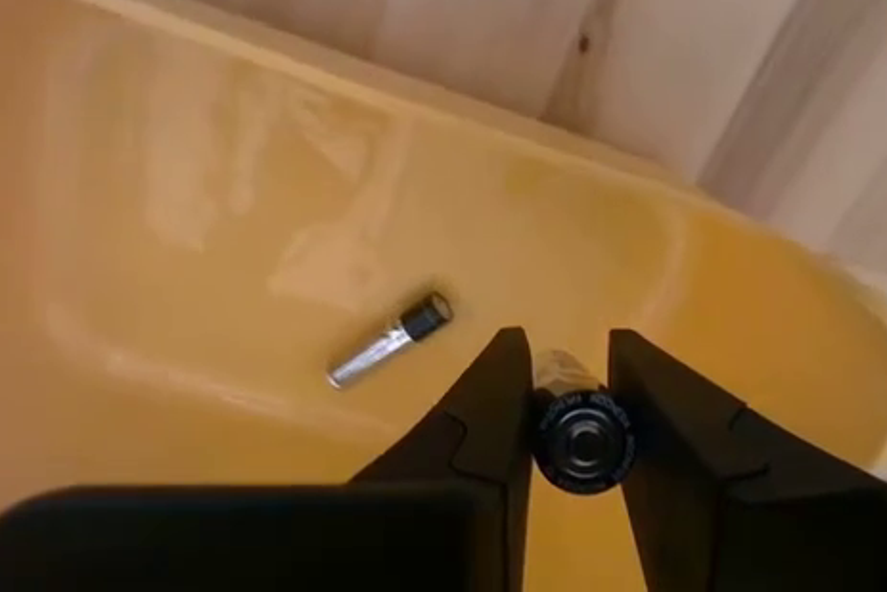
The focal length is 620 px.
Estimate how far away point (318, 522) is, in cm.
3.4
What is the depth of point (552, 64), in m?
0.166
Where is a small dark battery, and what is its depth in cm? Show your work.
Location: (585, 449)
Endpoints: (535, 422), (629, 422)
Size in the image = 629 - 535 = 94 px
Actual size ~ 1.2 cm
Depth = focal length * actual size / size in the image = 620 * 1.2 / 94 = 7.9 cm
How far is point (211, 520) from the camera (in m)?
0.034
